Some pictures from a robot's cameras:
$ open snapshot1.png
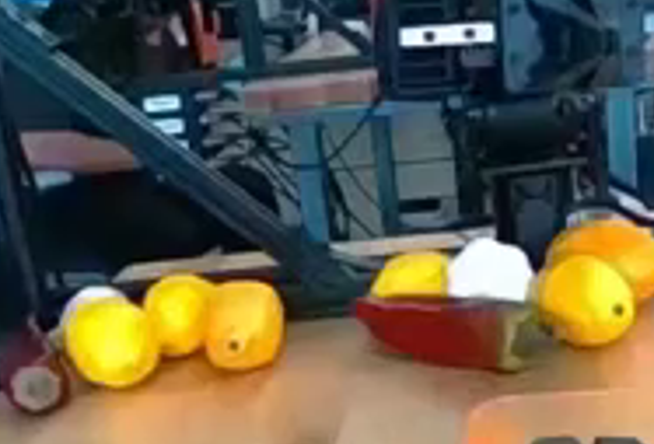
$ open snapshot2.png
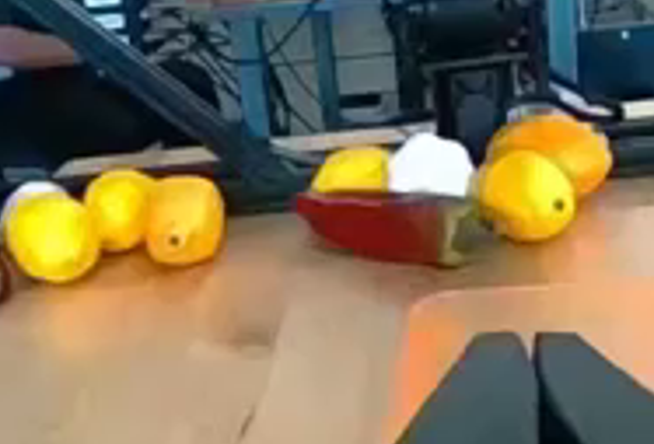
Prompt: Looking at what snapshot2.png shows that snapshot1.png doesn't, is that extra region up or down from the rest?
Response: down

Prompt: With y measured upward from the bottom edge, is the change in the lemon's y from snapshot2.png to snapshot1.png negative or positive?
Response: negative

